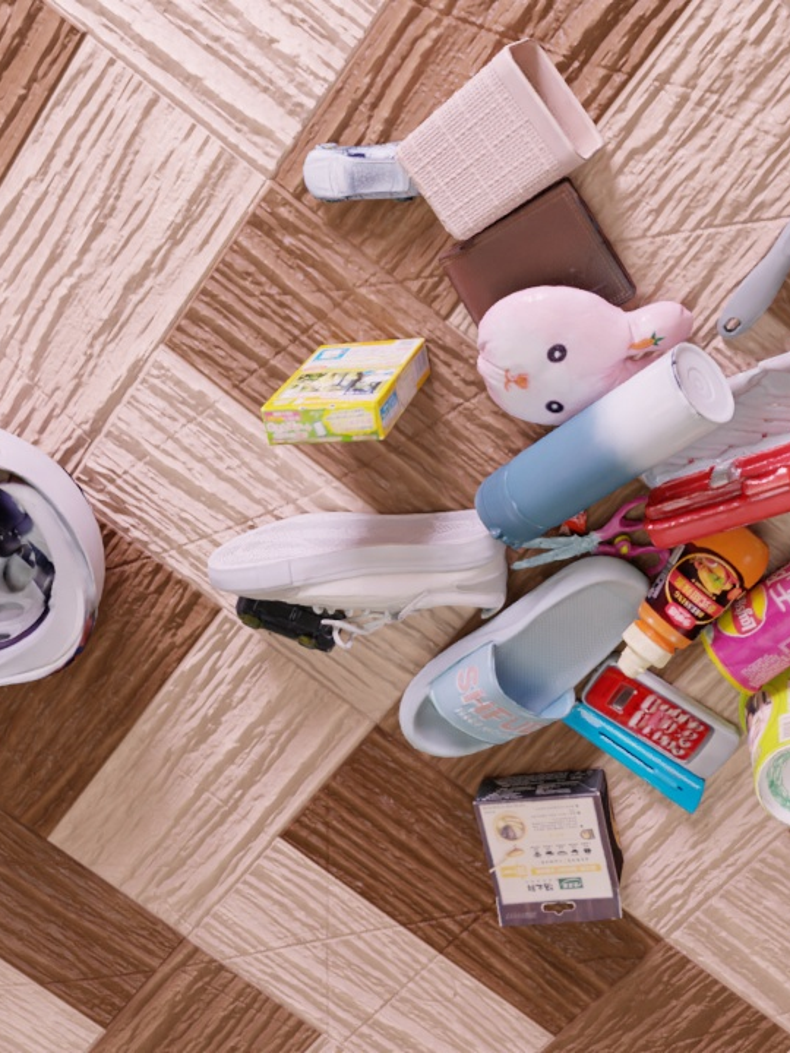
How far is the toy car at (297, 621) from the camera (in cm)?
113.3
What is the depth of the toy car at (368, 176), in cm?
98.4
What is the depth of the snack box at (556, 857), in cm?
118.0
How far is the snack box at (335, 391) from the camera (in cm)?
99.3
